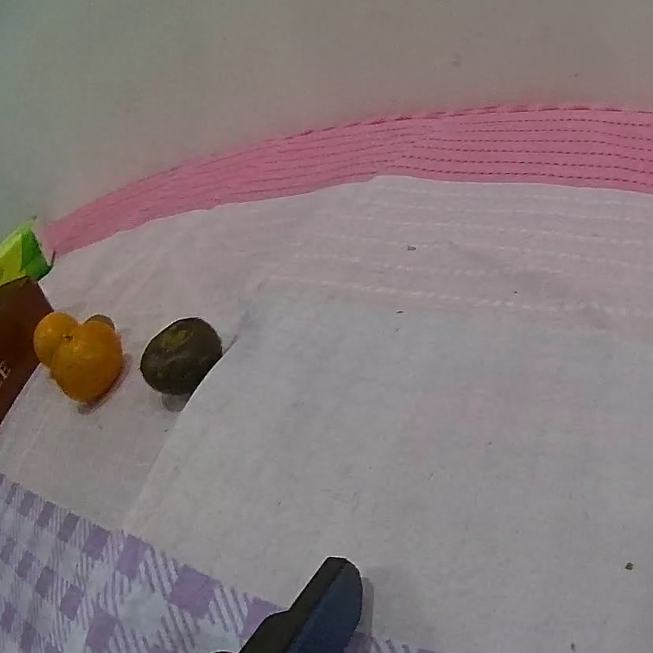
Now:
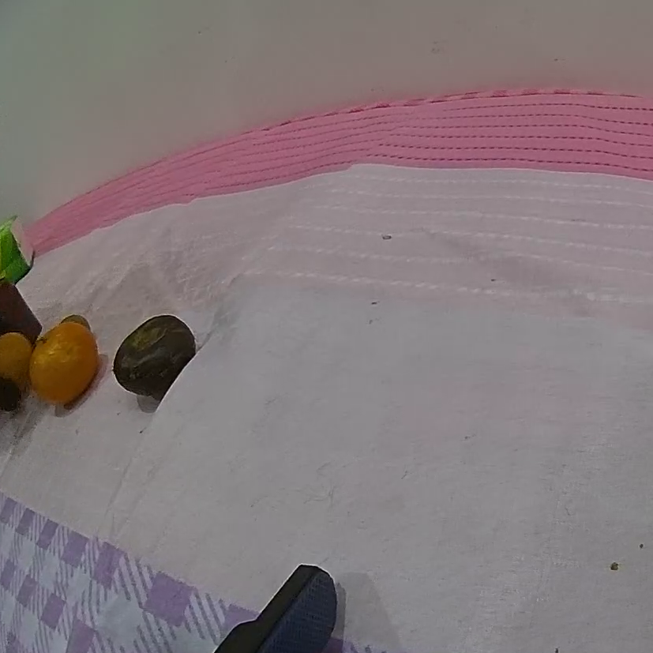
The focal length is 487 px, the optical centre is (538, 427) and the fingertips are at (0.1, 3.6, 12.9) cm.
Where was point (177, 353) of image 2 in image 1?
[203, 355]
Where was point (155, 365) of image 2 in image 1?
[182, 366]
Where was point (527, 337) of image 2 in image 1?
[547, 348]
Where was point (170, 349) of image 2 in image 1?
[196, 350]
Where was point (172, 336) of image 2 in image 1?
[199, 338]
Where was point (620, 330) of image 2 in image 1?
[635, 343]
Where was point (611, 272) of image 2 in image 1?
[628, 286]
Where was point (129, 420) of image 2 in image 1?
[154, 419]
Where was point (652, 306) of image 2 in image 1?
out of view
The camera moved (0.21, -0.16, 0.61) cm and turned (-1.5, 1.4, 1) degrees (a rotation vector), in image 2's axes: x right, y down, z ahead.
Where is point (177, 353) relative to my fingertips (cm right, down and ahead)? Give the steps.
Match in image 1: (203, 355)
Lens distortion: too large to triangulate
Estimated depth ≈ 14.5 cm
Right of the camera ≈ -13.7 cm
Down from the camera ≈ -2.8 cm
Offset = (right, down, depth) - fingertips = (-13.7, -2.8, 14.5) - (0.1, 3.6, 12.9) = (-13.8, -6.4, 1.6) cm
Would the fingertips close on that exact spot? no
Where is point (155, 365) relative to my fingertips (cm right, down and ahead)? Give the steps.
Match in image 1: (182, 366)
Lens distortion: too large to triangulate
Estimated depth ≈ 13.9 cm
Right of the camera ≈ -14.3 cm
Down from the camera ≈ -2.3 cm
Offset = (right, down, depth) - fingertips = (-14.3, -2.3, 13.9) - (0.1, 3.6, 12.9) = (-14.4, -5.9, 1.0) cm
Would the fingertips close on that exact spot? no
